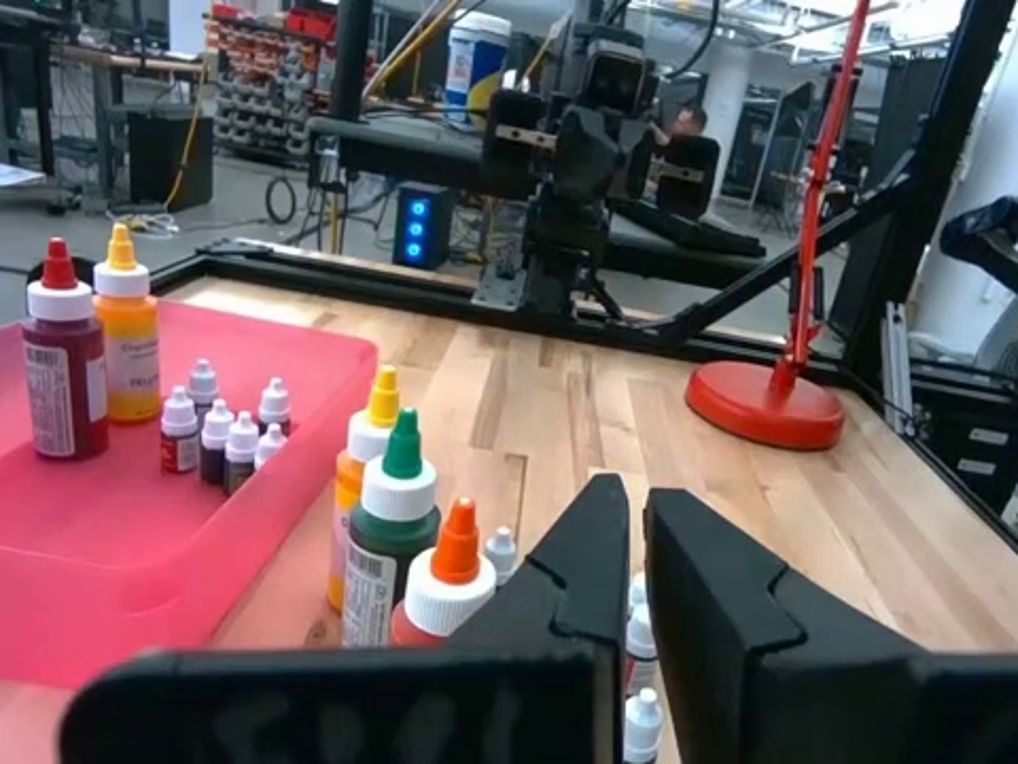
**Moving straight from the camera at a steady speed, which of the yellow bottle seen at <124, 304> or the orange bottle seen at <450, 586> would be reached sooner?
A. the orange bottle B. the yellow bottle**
A

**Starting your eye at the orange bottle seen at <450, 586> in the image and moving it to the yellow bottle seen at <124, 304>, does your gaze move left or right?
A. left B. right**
A

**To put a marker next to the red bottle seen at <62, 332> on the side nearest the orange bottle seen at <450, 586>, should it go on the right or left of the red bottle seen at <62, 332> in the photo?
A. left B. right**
B

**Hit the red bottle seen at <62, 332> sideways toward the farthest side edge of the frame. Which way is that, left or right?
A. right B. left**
A

